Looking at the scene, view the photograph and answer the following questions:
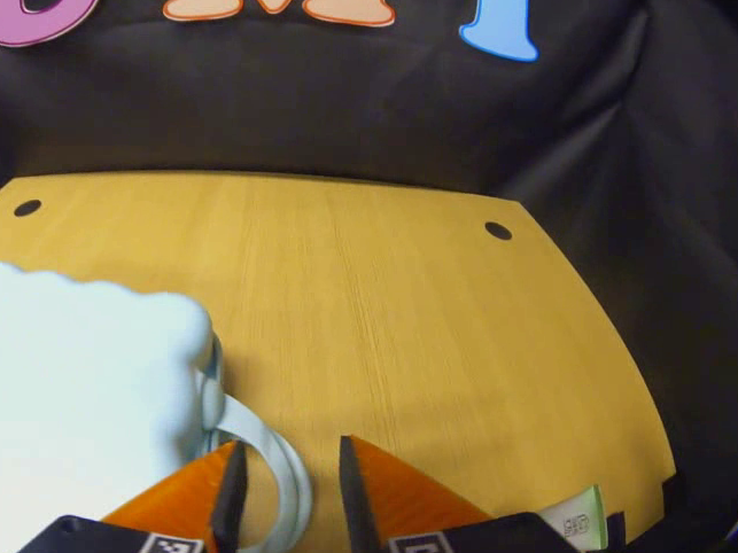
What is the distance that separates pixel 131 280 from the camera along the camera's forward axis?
1.208ft

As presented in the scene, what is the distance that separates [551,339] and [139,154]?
735mm

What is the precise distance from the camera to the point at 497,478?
281 millimetres

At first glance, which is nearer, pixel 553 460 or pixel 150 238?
pixel 553 460

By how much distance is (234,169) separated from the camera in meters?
0.60

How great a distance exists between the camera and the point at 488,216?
679 millimetres

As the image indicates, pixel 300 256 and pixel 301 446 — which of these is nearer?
pixel 301 446

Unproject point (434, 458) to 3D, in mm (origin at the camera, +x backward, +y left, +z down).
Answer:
(-289, -66, 181)

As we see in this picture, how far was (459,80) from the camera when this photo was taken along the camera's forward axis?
0.53m

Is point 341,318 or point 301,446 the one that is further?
point 341,318

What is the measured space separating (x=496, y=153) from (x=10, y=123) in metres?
0.94

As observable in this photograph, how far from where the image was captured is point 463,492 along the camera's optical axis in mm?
265

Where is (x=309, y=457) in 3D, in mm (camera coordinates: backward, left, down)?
(-266, 43, 169)

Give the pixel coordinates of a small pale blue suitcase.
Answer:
(44,410)

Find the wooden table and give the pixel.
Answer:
(388, 329)

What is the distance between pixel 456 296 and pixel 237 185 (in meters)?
0.41

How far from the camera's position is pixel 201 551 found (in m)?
0.05

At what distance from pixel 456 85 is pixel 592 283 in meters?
0.59

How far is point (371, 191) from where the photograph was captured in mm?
652
